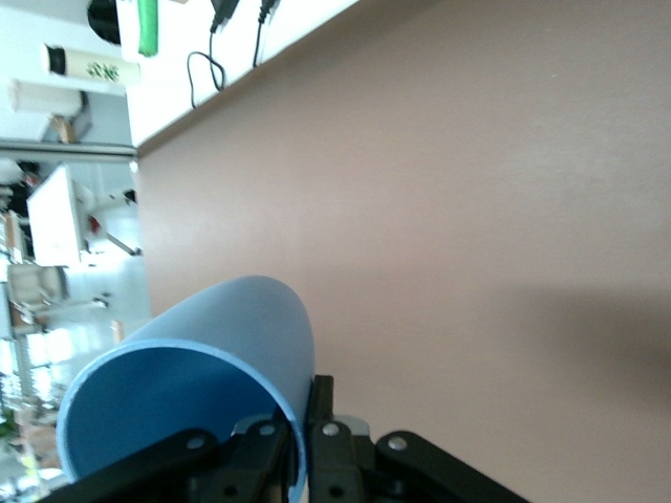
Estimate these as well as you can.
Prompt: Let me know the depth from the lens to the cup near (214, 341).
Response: around 11.4 cm

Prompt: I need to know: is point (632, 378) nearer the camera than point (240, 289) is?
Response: no

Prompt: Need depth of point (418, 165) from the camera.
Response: around 46.8 cm

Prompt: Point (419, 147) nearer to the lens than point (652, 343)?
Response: no

